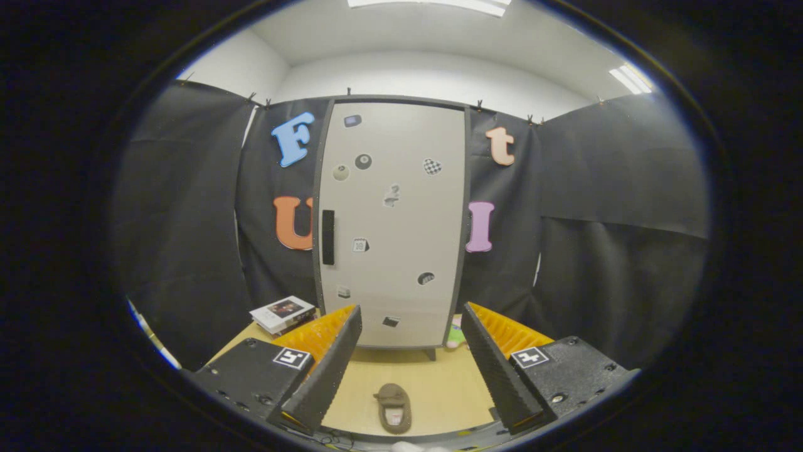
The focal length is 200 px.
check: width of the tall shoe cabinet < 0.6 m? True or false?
true

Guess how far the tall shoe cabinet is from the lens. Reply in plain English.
About 0.458 m from the camera.

